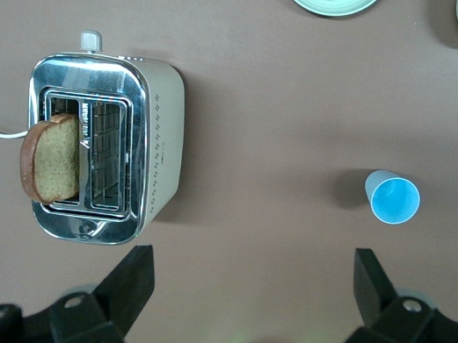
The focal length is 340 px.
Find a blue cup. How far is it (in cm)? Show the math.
Pixel: (393, 196)
Endpoints: (365, 185), (416, 211)
Apparent size = sqrt((416 - 365)^2 + (211 - 185)^2) = 57 px
Physical size ≈ 9.0 cm
Distance = focal length * physical size / apparent size = 340 * 9.0 / 57 = 53.7 cm
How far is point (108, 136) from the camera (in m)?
0.47
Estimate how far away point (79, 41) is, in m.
0.58
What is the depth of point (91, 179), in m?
0.45
